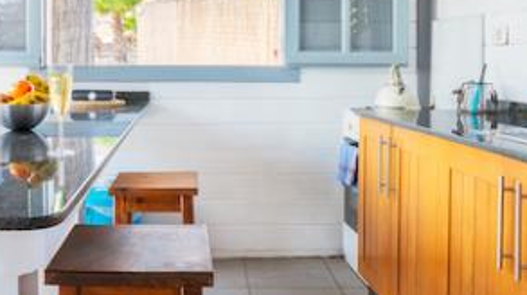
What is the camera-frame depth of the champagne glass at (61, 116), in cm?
189.6
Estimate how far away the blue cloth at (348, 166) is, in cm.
351.8
